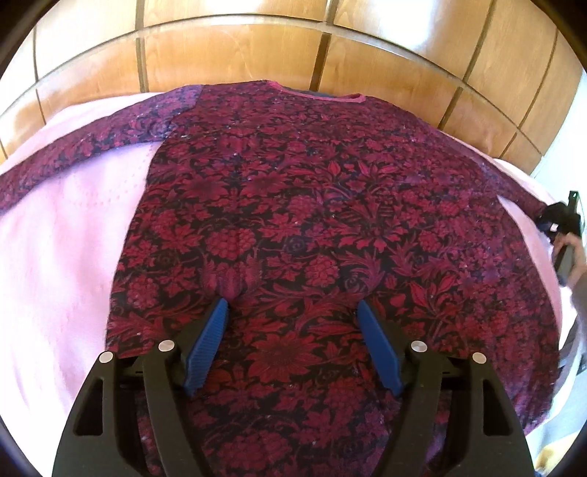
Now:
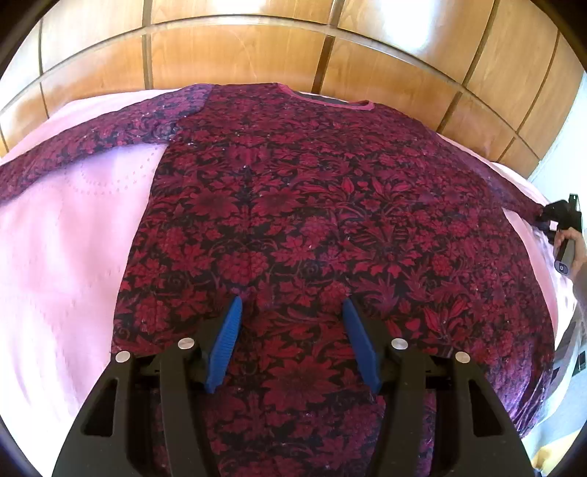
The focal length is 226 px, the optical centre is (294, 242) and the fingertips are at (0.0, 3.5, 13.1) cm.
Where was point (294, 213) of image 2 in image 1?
[281, 193]
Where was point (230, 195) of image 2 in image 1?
[220, 179]
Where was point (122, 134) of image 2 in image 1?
[119, 135]
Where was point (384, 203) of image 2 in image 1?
[369, 183]
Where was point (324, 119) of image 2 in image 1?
[312, 112]
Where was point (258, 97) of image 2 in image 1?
[248, 93]
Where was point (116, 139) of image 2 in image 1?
[113, 140]
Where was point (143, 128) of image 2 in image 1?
[139, 128]
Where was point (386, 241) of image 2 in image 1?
[371, 217]
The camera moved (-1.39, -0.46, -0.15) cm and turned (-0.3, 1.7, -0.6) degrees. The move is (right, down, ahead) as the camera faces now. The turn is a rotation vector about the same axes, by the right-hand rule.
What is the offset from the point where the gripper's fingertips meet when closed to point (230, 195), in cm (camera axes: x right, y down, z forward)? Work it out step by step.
Same point in image 1: (220, 179)
Lens distortion: too large to triangulate
Depth ≈ 14.3 cm
Right of the camera ≈ -4.3 cm
Down from the camera ≈ -3.1 cm
From the fingertips = (right, down, depth) − fingertips = (-4.3, -3.1, 14.3) − (0.0, 3.5, 13.1) = (-4.3, -6.6, 1.2) cm
If I closed now, would that point be between the fingertips? no
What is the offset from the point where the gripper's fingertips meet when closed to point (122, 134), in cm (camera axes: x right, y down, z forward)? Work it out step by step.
Same point in image 1: (119, 135)
Lens distortion: too large to triangulate
Depth ≈ 15.9 cm
Right of the camera ≈ -17.4 cm
Down from the camera ≈ -10.8 cm
From the fingertips = (right, down, depth) − fingertips = (-17.4, -10.8, 15.9) − (0.0, 3.5, 13.1) = (-17.4, -14.3, 2.8) cm
If I closed now, would that point be between the fingertips? no
